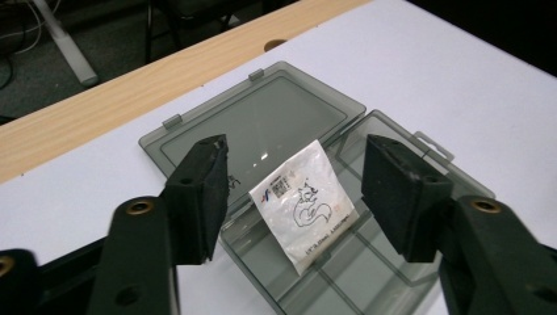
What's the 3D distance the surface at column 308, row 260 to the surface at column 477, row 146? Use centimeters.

Approximately 24.2 centimeters

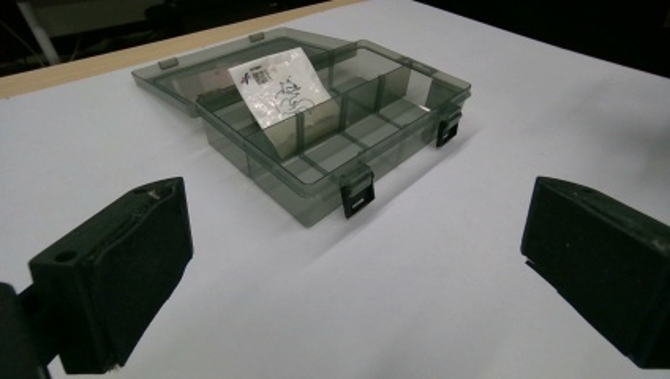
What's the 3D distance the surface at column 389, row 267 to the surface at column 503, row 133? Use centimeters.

Approximately 19.9 centimeters

